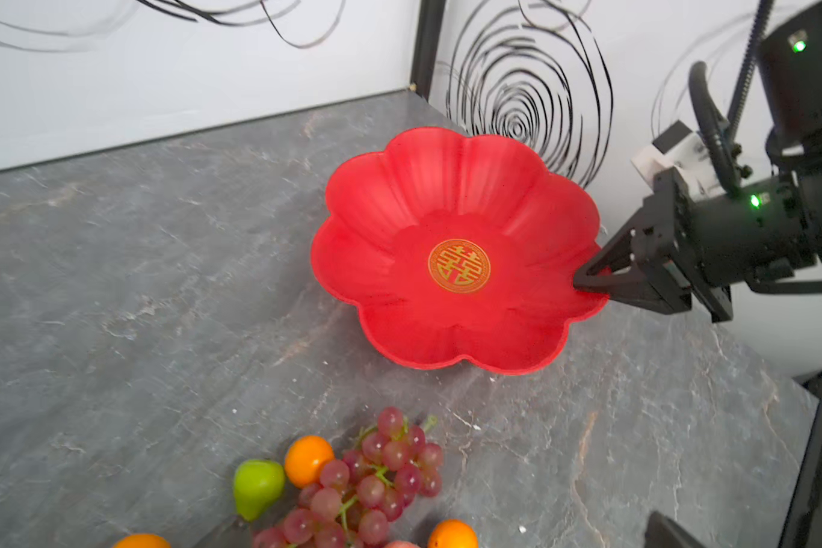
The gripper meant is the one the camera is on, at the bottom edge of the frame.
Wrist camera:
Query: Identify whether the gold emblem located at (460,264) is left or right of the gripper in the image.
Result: right
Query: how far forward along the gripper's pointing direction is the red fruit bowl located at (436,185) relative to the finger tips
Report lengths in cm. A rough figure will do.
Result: 36
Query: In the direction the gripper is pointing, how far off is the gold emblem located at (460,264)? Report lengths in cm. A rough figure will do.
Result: 30
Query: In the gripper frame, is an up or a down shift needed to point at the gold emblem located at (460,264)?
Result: down
